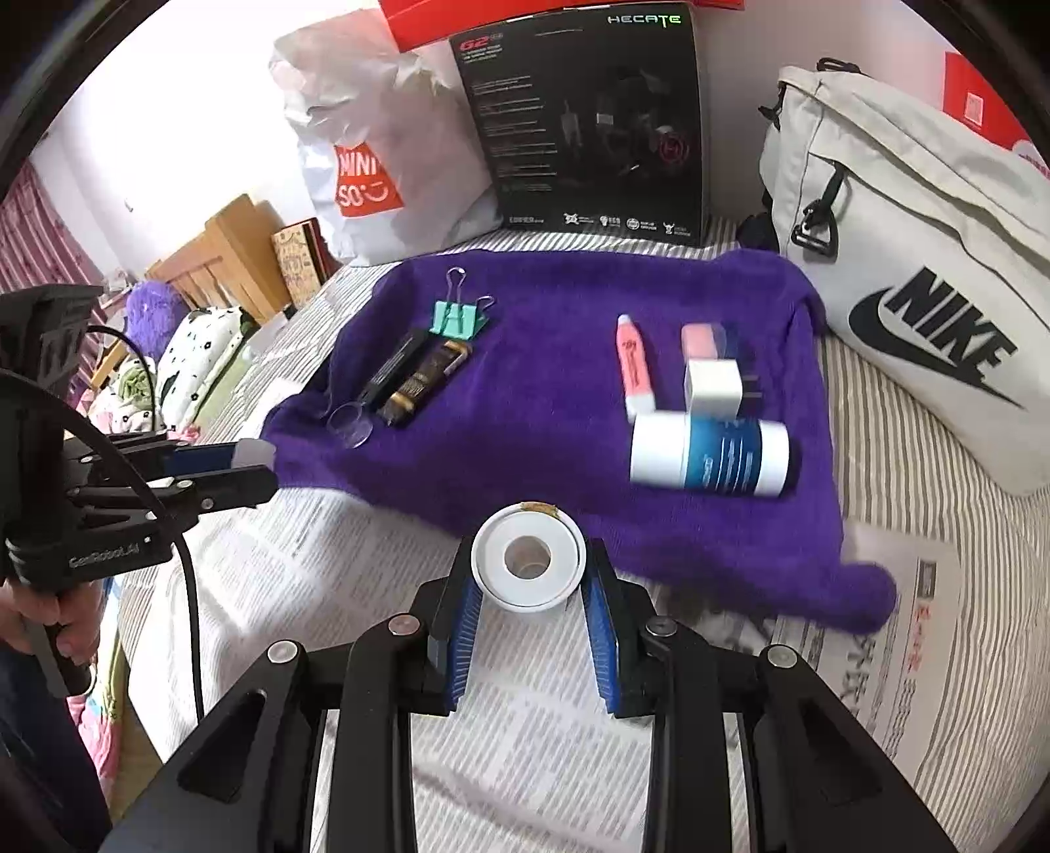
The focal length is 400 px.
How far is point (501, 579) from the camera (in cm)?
9.9
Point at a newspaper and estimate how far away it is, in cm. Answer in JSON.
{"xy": [530, 768], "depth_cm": 13.7}
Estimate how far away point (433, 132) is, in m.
0.285
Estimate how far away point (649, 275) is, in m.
0.265
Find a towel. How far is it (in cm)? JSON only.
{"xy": [530, 422], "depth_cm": 24.0}
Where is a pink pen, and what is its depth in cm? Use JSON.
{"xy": [640, 398], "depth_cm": 21.8}
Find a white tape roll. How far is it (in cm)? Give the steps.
Position in the image: (530, 552)
Opposite edges: (471, 557), (585, 557)
Size in pixels = 585 − 471 = 114 px
True size ≈ 3.0 cm
Depth = focal length × true size ÷ size in pixels = 400 × 3.0 ÷ 114 = 10.5 cm
